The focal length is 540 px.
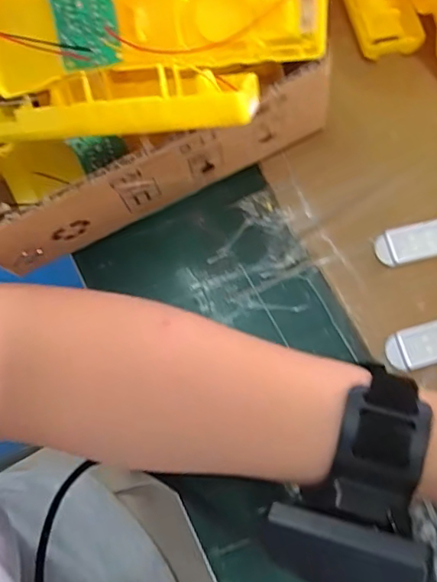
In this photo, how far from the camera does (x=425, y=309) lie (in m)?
0.294

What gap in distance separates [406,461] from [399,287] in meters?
0.111

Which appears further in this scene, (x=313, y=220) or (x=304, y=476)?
(x=313, y=220)

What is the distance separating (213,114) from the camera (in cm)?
23.2

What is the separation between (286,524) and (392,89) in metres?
0.267

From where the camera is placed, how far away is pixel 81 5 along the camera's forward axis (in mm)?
228

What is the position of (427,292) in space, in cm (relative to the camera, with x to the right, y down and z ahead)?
(11.8, 0.0, 29.6)

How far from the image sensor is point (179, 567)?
406 millimetres

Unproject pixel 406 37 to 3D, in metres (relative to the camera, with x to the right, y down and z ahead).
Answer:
(0.124, -0.168, 0.335)

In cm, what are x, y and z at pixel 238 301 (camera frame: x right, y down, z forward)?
(1.3, 0.5, 31.1)

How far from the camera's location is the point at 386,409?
0.223 meters

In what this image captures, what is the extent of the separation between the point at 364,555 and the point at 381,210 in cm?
18.3

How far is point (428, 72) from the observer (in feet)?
1.109

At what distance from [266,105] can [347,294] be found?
4.52 inches

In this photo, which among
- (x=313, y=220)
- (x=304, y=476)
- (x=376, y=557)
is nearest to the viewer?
(x=376, y=557)

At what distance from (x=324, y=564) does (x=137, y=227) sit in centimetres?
20.1

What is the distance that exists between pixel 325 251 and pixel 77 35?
17.0 centimetres

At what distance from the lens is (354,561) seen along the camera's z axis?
0.222m

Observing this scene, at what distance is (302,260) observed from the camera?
1.032 feet

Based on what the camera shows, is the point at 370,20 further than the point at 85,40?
Yes

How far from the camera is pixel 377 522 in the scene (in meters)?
0.225

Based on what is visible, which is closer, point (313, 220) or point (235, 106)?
point (235, 106)

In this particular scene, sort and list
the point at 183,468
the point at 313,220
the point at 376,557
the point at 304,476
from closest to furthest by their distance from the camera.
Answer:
the point at 376,557 < the point at 304,476 < the point at 183,468 < the point at 313,220
